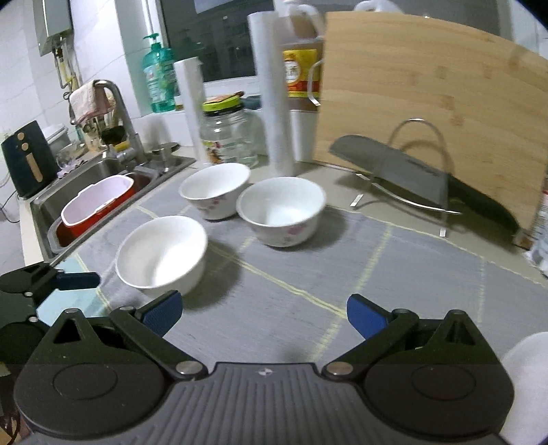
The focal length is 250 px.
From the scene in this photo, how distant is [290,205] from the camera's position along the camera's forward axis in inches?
14.02

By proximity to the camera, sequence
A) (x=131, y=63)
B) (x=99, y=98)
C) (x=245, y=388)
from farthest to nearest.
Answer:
(x=131, y=63) > (x=99, y=98) > (x=245, y=388)

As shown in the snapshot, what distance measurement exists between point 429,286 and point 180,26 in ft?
3.079

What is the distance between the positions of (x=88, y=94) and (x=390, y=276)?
31.40 inches

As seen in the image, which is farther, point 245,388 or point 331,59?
point 331,59

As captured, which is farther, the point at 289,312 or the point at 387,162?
the point at 387,162

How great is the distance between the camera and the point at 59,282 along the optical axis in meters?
0.192

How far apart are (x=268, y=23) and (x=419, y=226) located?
1.221 ft

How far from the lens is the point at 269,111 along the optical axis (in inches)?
15.12

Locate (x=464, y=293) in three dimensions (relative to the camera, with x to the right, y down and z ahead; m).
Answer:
(0.229, 0.069, 0.221)

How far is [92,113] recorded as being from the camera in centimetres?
53.3

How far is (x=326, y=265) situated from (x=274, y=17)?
14.39 inches

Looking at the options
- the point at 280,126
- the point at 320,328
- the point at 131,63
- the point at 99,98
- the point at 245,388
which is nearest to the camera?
the point at 245,388

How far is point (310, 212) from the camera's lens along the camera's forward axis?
1.091 ft

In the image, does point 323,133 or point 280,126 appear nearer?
point 323,133

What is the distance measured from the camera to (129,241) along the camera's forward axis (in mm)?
285

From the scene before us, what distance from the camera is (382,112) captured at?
292 millimetres

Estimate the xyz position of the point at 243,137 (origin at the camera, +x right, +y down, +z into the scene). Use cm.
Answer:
(-4.2, -18.3, 46.0)

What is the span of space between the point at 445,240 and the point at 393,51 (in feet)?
0.883

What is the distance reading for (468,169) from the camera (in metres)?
0.244

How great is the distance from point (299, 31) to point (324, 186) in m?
0.295

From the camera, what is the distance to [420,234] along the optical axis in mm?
303

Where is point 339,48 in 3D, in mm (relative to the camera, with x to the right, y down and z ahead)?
(108, -271, 289)
